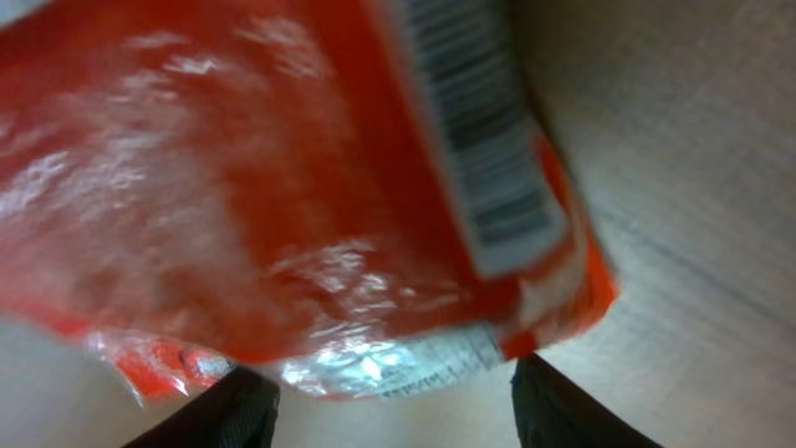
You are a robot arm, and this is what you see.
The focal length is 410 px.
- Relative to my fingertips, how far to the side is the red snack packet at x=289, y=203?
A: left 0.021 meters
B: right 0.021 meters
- A: left 0.021 meters
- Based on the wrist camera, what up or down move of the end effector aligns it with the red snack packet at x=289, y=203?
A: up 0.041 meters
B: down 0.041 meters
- A: up 0.041 meters
